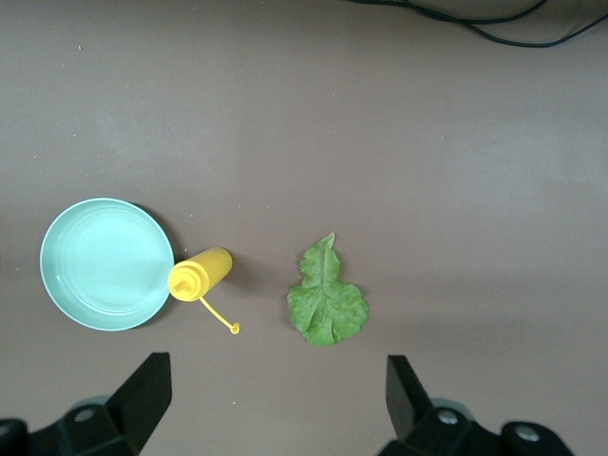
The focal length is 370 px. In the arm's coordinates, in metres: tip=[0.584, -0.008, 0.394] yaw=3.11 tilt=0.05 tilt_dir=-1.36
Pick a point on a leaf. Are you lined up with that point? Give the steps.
Leaf: pixel (328, 308)
Going straight down, the gripper lands at: (299, 251)
Error right in the image ≈ 0.042 m
Error up in the image ≈ -0.086 m
Image right, in the arm's axes = (cos(yaw), sin(yaw)) = (cos(3.11), sin(3.11)) = (-1.000, 0.032)
Image up, in the arm's axes = (-sin(yaw), cos(yaw)) = (-0.032, -1.000)
Move = error right · image right + error up · image up = 0.042 · (-1.000, 0.032) + (-0.086) · (-0.032, -1.000) = (-0.039, 0.087) m
Goal = tip + move = (0.584, -0.008) + (-0.039, 0.087) = (0.545, 0.079) m
Distance to move = √((-0.039)² + 0.087²) = 0.095 m
Lined up (within 0.02 m)? 0.095 ≥ 0.02, so no
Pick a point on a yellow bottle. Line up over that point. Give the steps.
Yellow bottle: pixel (197, 275)
Going straight down, the gripper lands at: (299, 251)
Error right in the image ≈ -0.112 m
Error up in the image ≈ -0.007 m
Image right, in the arm's axes = (cos(yaw), sin(yaw)) = (cos(3.11), sin(3.11)) = (-1.000, 0.032)
Image up, in the arm's axes = (-sin(yaw), cos(yaw)) = (-0.032, -1.000)
Move = error right · image right + error up · image up = -0.112 · (-1.000, 0.032) + (-0.007) · (-0.032, -1.000) = (0.112, 0.003) m
Goal = tip + move = (0.584, -0.008) + (0.112, 0.003) = (0.696, -0.005) m
Distance to move = √(0.112² + 0.003²) = 0.112 m
Already lined up (within 0.02 m)? 0.112 ≥ 0.02, so no
